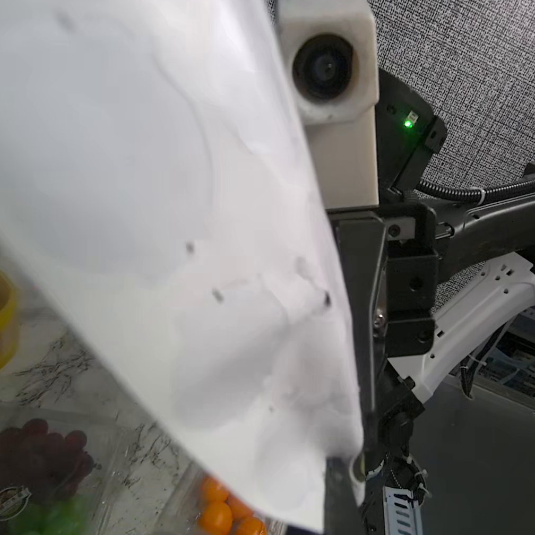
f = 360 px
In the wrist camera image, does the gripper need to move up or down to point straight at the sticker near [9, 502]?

Down.

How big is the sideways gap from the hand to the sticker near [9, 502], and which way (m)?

Left 0.218 m.

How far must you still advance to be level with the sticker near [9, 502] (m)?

Around 0.094 m.

